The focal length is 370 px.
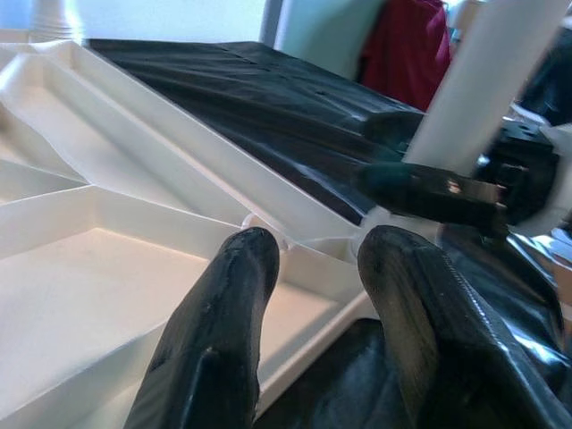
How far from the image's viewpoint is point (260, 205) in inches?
10.15

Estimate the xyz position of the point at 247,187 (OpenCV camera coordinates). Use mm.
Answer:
(-30, -20, 264)

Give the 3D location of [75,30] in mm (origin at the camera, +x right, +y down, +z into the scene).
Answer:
(-233, -202, 398)

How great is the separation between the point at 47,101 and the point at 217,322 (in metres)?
0.366

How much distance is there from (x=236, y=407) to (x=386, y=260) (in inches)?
1.71

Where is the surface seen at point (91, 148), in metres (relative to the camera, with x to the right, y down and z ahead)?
(-0.156, -0.053, 0.290)

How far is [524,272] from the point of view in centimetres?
36.2

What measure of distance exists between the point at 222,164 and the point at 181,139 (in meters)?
0.045

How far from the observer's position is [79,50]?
372 millimetres

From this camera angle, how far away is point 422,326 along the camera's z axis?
0.063 m

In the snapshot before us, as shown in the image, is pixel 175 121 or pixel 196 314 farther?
pixel 175 121

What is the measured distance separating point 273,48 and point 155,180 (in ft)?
2.374

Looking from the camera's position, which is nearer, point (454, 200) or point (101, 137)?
point (454, 200)

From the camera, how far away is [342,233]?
238 mm

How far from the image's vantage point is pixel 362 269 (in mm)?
99

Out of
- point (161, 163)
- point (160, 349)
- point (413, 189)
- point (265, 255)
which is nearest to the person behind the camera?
point (160, 349)

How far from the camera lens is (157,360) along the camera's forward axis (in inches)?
2.43

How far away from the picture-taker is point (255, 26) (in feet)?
2.839

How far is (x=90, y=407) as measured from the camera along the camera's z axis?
13.2cm

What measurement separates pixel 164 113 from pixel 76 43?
0.173 metres

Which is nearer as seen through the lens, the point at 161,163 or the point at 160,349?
the point at 160,349

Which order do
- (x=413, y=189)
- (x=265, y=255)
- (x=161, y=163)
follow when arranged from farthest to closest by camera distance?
(x=161, y=163)
(x=413, y=189)
(x=265, y=255)

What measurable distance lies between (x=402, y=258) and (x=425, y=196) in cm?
12.2
